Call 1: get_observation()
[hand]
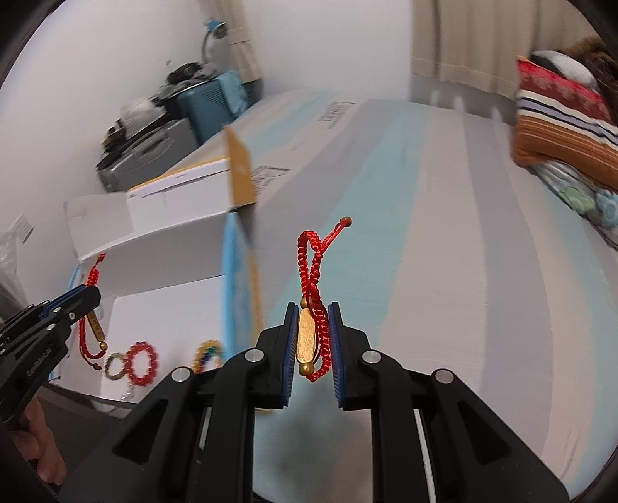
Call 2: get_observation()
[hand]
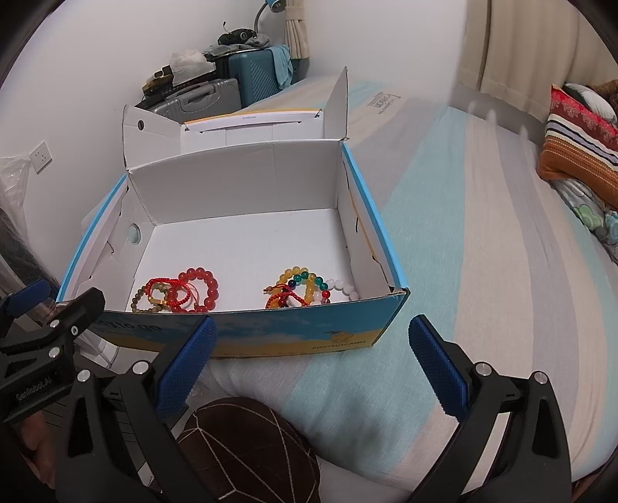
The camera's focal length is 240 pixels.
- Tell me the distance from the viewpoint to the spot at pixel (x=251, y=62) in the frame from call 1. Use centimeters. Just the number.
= 94.1
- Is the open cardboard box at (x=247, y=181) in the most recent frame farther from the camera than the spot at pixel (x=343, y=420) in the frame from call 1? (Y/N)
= Y
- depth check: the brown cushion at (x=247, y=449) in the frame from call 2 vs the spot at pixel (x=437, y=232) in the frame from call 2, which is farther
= spot at pixel (x=437, y=232) in the frame from call 2
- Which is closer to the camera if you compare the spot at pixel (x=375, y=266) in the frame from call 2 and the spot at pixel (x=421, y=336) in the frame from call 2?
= spot at pixel (x=421, y=336) in the frame from call 2
